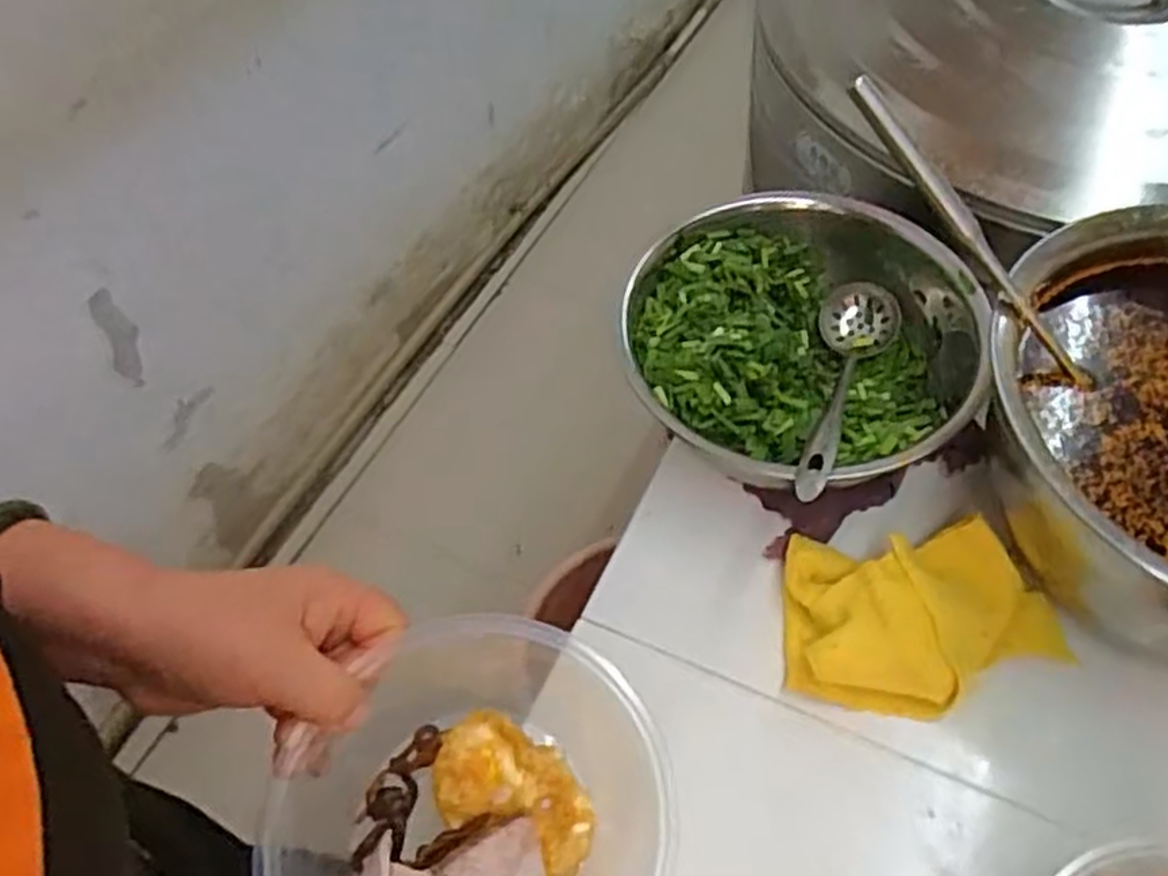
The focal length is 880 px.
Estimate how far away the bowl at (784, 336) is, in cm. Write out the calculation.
Edge pixels: (622, 348), (990, 348)
Physical size ≈ 26.7 cm
Size in pixels = 990 - 622 = 368 px
Depth = focal length · physical size / size in pixels = 880 · 26.7 / 368 = 63.8 cm
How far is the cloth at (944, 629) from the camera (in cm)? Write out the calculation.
Edge pixels: (782, 649), (1072, 651)
Physical size ≈ 17.8 cm
Size in pixels = √((1072 - 782)² + (651 - 649)²) = 290 px
Depth = focal length · physical size / size in pixels = 880 · 17.8 / 290 = 54.0 cm
